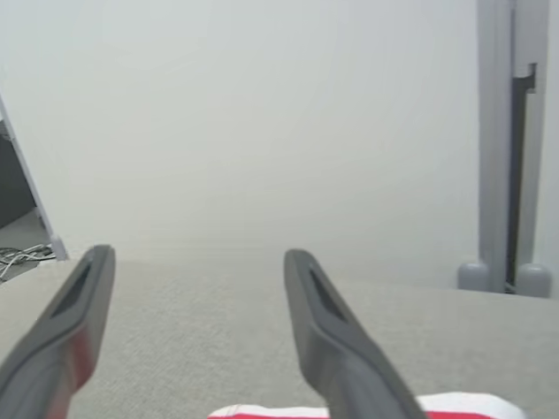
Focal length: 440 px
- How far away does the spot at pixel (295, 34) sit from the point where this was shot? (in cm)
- I'd say 63.3 centimetres.
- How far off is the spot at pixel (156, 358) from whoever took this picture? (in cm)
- Estimated at 33.5 centimetres.
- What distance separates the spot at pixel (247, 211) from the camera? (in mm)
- The depth is 788 millimetres.
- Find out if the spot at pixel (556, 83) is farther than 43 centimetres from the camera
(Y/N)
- Y
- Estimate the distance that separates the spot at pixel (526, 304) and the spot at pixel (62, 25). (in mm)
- Somewhere around 861 millimetres.
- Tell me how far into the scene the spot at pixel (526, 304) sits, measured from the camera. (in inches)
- That's 14.4 inches.
